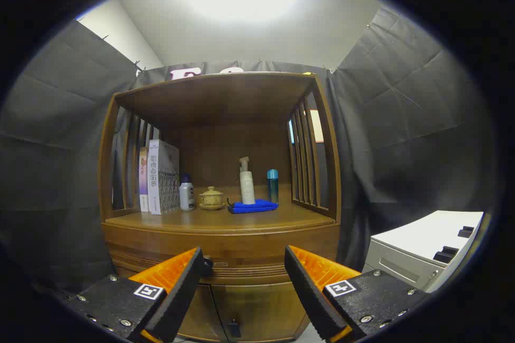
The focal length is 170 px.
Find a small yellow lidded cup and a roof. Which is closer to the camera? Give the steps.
Small yellow lidded cup: pixel (211, 197), depth ~ 54.1 cm
Roof: pixel (215, 91), depth ~ 41.7 cm
Comparison: 41.7 < 54.1
Closer to the camera: roof
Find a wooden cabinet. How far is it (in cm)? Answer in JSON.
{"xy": [220, 242], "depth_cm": 30.1}
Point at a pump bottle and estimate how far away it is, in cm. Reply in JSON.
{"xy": [247, 182], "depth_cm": 58.6}
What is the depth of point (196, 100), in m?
0.453
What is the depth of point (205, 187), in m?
0.668
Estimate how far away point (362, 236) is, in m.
0.911
